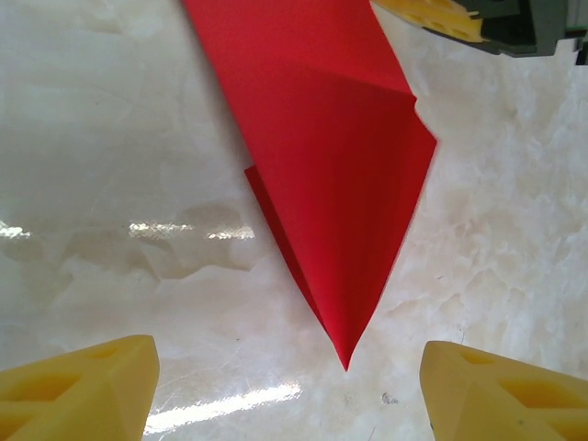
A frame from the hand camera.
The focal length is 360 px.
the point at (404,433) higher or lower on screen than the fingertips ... Lower.
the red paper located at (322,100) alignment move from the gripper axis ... Right: 1.3 cm, up: 5.1 cm.
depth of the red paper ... 15.7 cm.
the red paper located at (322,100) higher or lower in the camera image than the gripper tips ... Higher.
